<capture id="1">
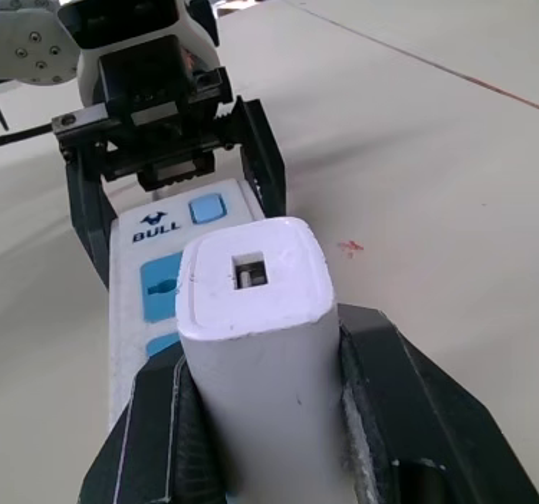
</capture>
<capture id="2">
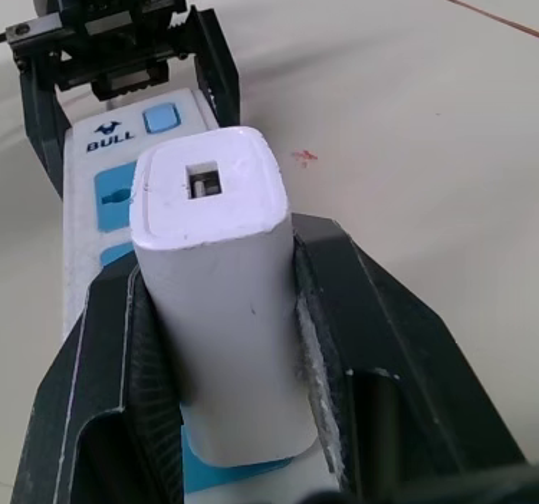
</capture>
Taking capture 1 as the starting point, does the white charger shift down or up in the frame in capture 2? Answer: Up.
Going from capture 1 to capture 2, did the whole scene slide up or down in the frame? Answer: Up.
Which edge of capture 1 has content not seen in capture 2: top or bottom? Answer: Top.
